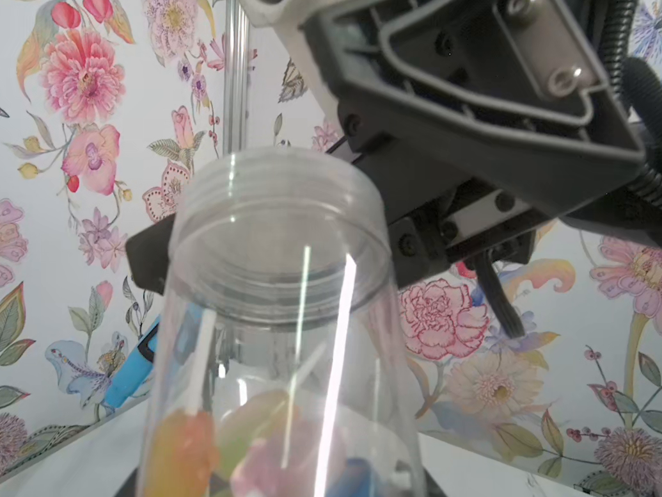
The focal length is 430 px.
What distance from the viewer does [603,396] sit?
67.5 centimetres

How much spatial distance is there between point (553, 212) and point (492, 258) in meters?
0.047

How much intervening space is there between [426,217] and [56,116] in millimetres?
580

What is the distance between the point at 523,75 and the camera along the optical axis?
10.3 cm

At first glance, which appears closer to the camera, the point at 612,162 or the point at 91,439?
the point at 612,162

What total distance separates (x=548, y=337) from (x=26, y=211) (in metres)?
0.759

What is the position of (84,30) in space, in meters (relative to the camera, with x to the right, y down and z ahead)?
(-0.346, -0.285, 0.562)

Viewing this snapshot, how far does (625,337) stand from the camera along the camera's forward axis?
0.655m

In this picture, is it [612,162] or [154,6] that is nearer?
[612,162]

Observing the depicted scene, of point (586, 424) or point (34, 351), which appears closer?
point (34, 351)

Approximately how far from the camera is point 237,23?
82.7 cm

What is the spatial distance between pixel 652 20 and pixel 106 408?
3.041 ft

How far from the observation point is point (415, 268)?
0.148 m

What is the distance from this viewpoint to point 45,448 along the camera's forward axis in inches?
22.55

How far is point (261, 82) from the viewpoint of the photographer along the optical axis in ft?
2.774

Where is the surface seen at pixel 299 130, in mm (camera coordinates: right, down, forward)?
(-68, -212, 824)

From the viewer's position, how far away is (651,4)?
1.944 feet
